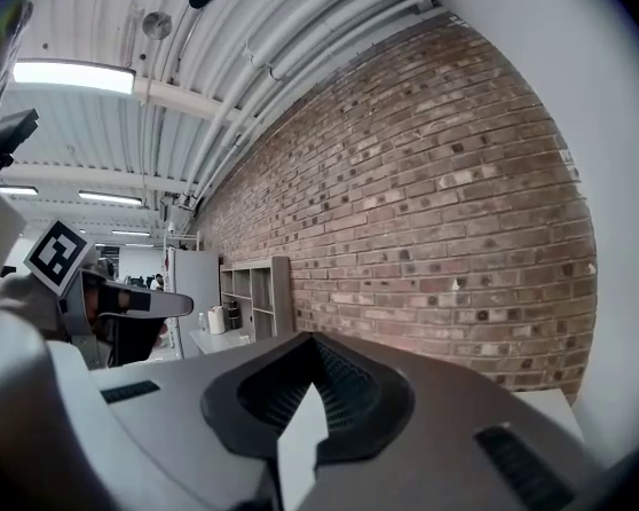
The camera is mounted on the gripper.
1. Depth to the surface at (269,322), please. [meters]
The depth is 1.143 meters.
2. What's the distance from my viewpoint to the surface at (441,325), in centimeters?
The depth is 51.6 centimeters.
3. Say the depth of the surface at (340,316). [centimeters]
I'd estimate 80.1 centimeters.
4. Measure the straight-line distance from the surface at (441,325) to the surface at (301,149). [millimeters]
It's about 1175 millimeters.
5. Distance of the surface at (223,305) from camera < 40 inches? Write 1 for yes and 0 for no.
0
